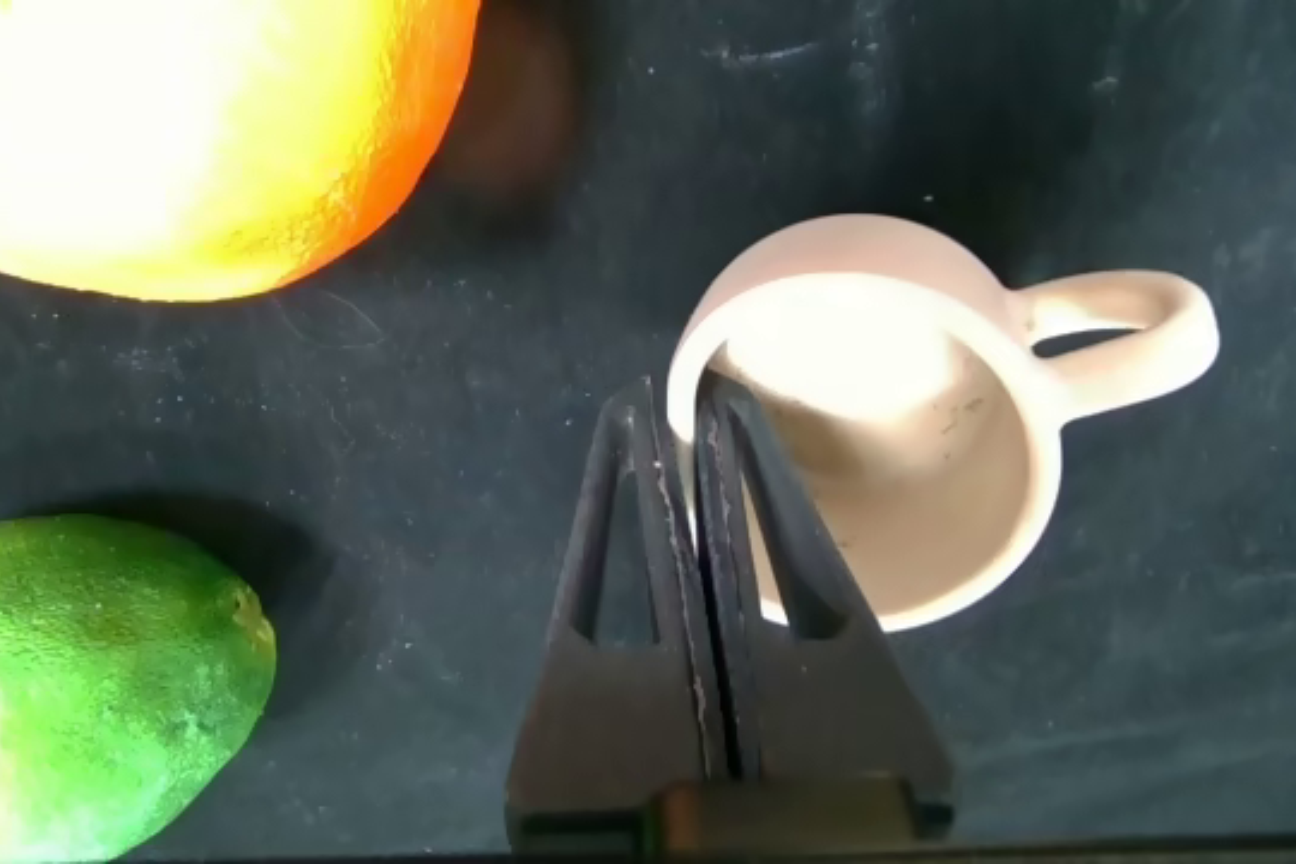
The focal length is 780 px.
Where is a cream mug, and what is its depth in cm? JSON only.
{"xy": [884, 375], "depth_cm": 12.0}
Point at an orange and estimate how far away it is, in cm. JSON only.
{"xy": [142, 147], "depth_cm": 6.7}
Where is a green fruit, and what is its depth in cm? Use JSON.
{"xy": [68, 639], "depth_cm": 11.1}
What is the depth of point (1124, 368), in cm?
9.9
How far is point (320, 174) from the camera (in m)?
0.075
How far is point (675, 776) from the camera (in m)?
0.066
